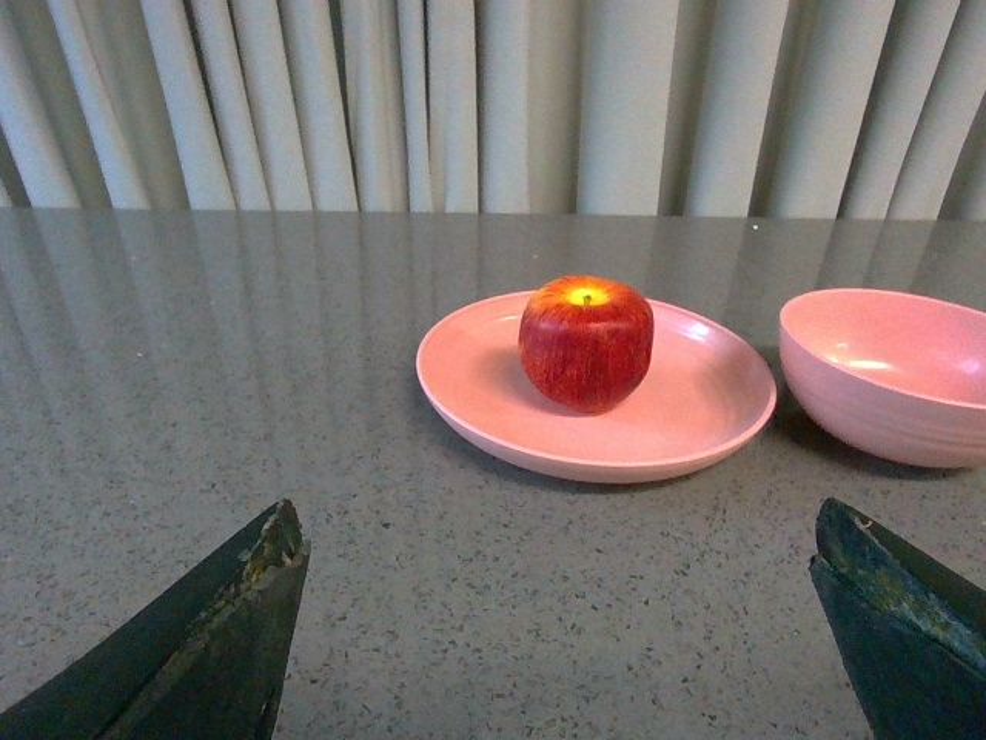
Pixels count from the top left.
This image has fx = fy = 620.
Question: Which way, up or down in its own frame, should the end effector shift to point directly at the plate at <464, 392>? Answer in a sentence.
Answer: For pointing at the plate at <464, 392>, the required vertical shift in the end effector's frame is down.

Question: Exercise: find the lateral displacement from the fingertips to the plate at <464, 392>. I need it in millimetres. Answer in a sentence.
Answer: Measured left/right from the fingertips, the plate at <464, 392> sits 24 mm left.

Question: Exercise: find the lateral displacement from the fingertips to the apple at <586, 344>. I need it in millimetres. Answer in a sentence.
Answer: Measured left/right from the fingertips, the apple at <586, 344> sits 37 mm right.

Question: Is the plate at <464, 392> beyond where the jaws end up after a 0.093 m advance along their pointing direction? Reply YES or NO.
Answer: YES

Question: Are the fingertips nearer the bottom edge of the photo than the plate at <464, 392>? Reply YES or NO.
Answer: YES.

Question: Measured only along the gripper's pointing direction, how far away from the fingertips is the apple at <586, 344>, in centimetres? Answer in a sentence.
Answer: The approach depth from the fingertips to the apple at <586, 344> is about 19.1 cm.

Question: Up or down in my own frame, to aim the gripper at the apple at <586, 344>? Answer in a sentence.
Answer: For pointing at the apple at <586, 344>, the required vertical shift in the gripper frame is down.

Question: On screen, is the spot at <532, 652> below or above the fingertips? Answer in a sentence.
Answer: The spot at <532, 652> appears below the fingertips in the camera image.

